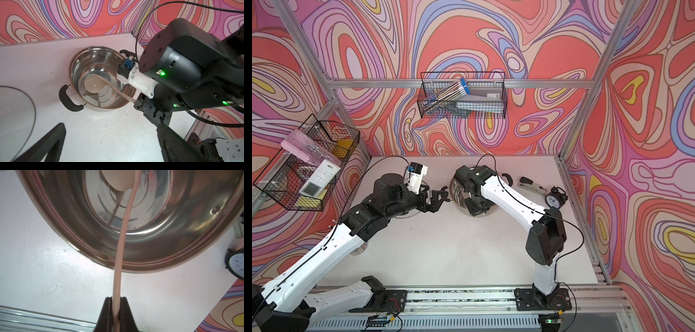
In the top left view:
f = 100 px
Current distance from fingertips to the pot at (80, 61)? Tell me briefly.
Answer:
About 33.1 cm straight-line.
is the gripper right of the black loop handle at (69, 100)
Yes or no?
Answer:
yes
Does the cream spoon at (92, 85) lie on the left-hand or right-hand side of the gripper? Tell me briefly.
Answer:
Easy: left.
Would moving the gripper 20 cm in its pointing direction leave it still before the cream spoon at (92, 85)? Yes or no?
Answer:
yes
